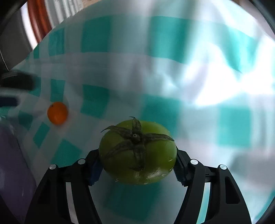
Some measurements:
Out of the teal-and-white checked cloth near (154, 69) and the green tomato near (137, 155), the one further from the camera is the teal-and-white checked cloth.
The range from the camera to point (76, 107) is 183 millimetres.
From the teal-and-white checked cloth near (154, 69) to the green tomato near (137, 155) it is 116 millimetres.
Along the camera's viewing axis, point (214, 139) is 106 millimetres out.
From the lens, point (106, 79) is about 159 millimetres away.
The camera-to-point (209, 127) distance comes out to 114 millimetres.
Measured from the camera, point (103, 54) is 136 millimetres away.
